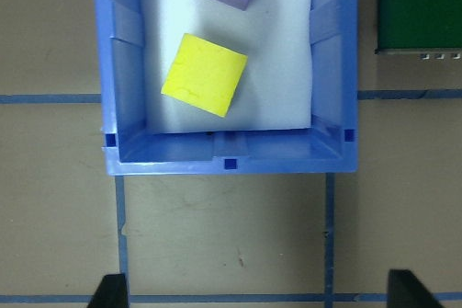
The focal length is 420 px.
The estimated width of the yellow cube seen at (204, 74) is 2.3 in.
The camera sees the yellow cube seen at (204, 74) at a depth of 14.7 in.
